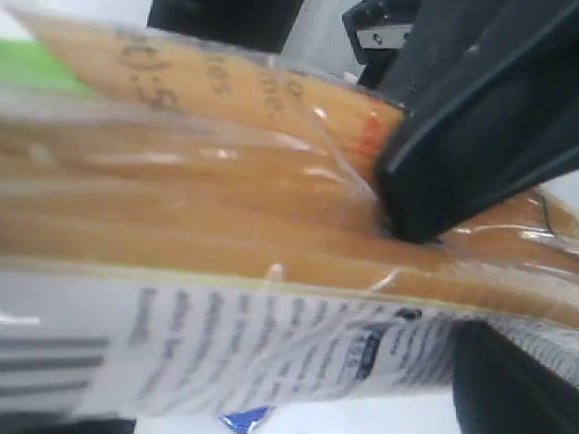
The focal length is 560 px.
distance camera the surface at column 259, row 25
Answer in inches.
Looks like 84.8in.
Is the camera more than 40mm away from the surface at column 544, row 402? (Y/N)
Y
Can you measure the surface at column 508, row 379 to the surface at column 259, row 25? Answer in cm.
Just about 220.2cm.
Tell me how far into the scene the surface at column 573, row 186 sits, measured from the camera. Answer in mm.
That's 1686mm.
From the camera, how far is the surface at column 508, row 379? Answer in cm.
About 9.3cm.
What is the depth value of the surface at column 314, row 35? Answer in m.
Maybe 2.377m.
